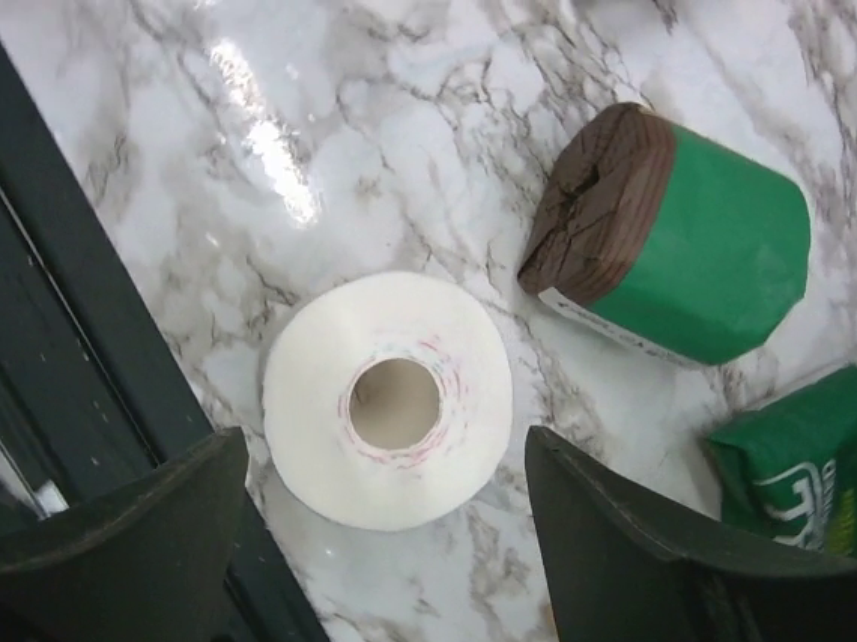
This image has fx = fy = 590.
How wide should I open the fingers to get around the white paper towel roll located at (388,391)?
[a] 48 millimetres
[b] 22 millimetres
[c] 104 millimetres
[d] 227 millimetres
c
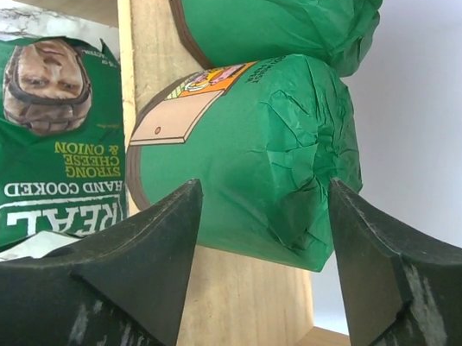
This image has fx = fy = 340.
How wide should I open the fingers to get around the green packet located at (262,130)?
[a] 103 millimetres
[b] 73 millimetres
a
